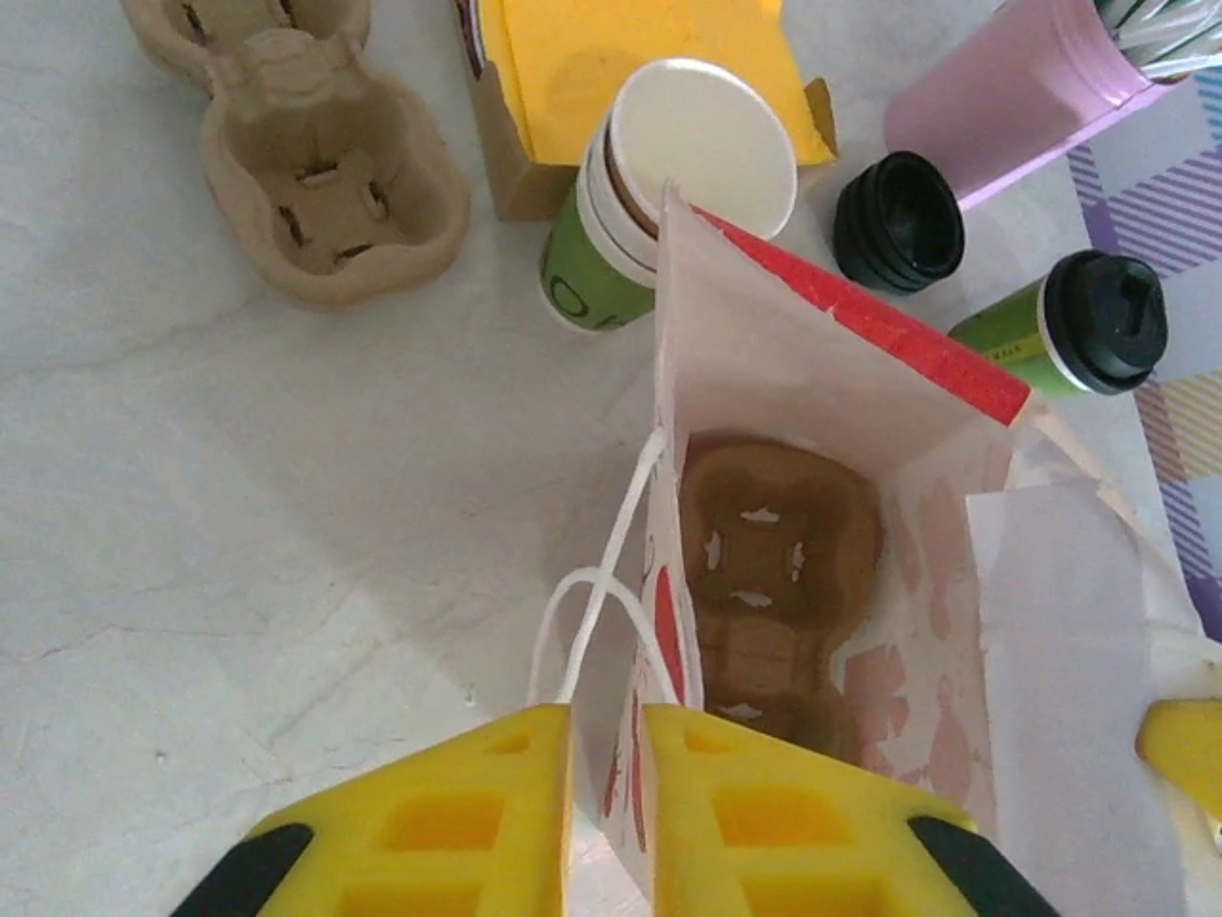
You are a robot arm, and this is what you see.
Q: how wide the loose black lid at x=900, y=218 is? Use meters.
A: 0.094
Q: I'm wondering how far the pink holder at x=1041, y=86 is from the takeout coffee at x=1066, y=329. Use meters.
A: 0.155
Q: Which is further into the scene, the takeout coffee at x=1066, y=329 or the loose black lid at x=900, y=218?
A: loose black lid
